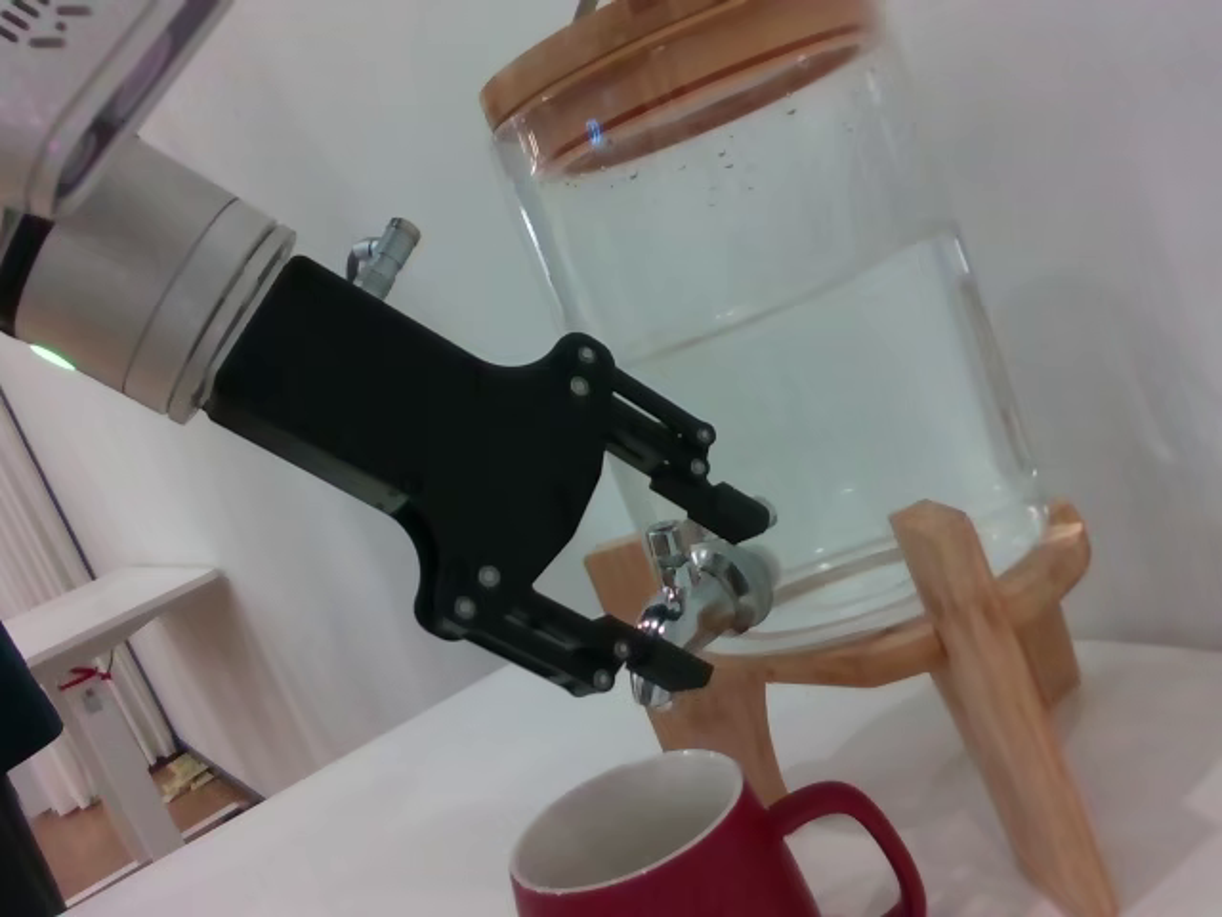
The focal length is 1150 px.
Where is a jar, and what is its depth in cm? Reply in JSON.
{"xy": [739, 220], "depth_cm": 38.4}
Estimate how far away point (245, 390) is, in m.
0.272
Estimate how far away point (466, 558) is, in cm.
29.2
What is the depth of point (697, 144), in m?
0.378
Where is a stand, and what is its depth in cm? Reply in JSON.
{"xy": [990, 639], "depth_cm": 36.9}
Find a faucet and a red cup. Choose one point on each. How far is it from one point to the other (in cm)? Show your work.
Faucet: at (715, 593), depth ≈ 40.8 cm
Red cup: at (669, 816), depth ≈ 41.7 cm
Offset in the image plane ≈ 8.3 cm
Depth offset = 41.7 - 40.8 = 0.9 cm
Distance = sqrt(offset in the image plane^2 + depth offset^2) = sqrt(8.3^2 + 0.9^2) = 8.3 cm
